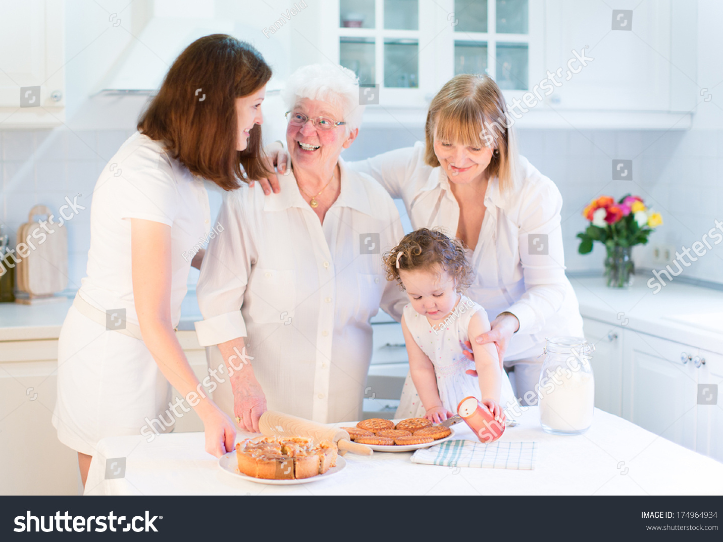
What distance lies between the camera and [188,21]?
2297 millimetres

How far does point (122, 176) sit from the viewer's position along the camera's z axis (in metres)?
1.22

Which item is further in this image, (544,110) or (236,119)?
(544,110)

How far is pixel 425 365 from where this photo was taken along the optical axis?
1398 millimetres

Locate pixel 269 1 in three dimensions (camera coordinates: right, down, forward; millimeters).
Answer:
(-346, -1016, 2543)

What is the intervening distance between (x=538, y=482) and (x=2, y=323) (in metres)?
1.80

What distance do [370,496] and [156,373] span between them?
2.00ft

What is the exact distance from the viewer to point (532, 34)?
2569 mm

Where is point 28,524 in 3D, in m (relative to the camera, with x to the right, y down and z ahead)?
(-0.54, 0.41, 1.09)

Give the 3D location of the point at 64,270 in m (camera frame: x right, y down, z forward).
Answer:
(-1.10, 0.00, 2.51)

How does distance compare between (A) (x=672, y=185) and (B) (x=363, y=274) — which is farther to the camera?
(A) (x=672, y=185)

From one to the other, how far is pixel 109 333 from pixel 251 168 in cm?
47

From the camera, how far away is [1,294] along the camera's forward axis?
2.45 meters

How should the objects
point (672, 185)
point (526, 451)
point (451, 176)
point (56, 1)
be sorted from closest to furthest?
point (526, 451), point (451, 176), point (56, 1), point (672, 185)

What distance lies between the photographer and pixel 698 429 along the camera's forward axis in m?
2.13

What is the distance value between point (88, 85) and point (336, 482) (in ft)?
6.68

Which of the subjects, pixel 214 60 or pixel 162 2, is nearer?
pixel 214 60

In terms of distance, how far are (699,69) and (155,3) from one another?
6.94 ft

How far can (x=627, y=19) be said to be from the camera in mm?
2611

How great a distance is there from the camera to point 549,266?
5.25 feet

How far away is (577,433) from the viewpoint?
1.22 meters

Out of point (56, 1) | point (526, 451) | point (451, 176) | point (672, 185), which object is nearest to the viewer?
point (526, 451)

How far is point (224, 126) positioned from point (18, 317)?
136 cm
